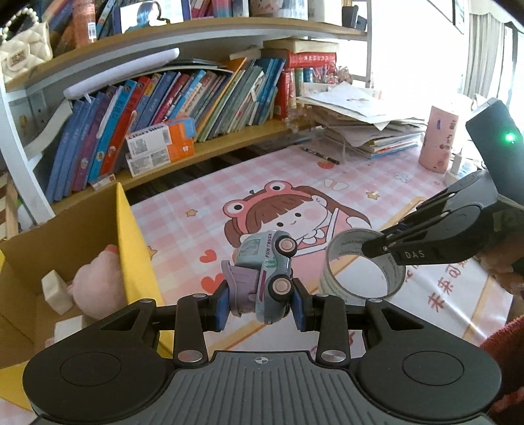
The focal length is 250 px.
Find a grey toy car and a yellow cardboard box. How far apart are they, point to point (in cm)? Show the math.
Grey toy car: pixel (261, 273), depth ≈ 13.9 cm
Yellow cardboard box: pixel (64, 244), depth ≈ 26.2 cm
Offset across the image ≈ 28.0 cm
Depth offset = 26.2 - 13.9 = 12.3 cm
Straight-line distance = sqrt(offset across the image^2 + depth offset^2) = sqrt(28.0^2 + 12.3^2) = 30.6 cm
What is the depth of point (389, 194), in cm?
42.7
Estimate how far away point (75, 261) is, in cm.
28.4
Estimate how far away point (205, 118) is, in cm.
51.4
